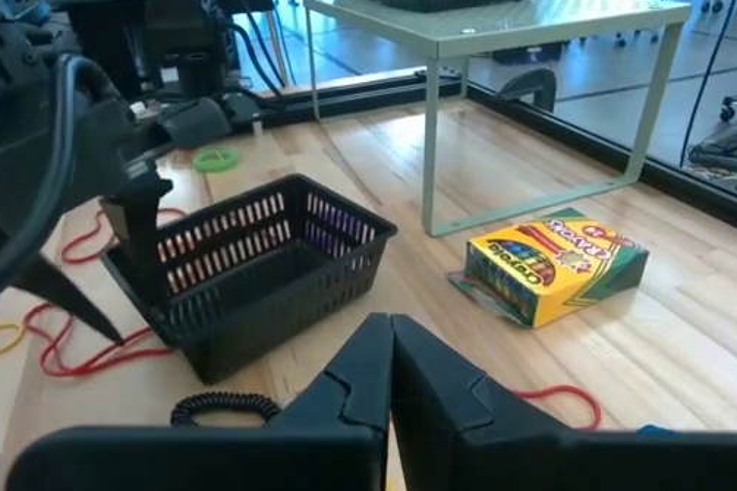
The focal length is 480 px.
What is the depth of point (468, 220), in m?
0.408
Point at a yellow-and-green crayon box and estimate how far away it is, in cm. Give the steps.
Pixel: (557, 261)
Edge pixels: (491, 287), (632, 240)
Apparent size = sqrt((632 - 491)**2 + (287 - 240)**2) = 149 px
True size ~ 10.4 cm
Depth = focal length * true size / apparent size = 480 * 10.4 / 149 = 33.5 cm
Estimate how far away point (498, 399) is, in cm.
6.6
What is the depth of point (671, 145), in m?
2.536
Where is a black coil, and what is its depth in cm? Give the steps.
Pixel: (205, 402)
Edge pixels: (172, 410), (276, 404)
Apparent size = sqrt((276 - 172)**2 + (410 - 404)**2) = 104 px
True size ~ 5.5 cm
Depth = focal length * true size / apparent size = 480 * 5.5 / 104 = 25.4 cm
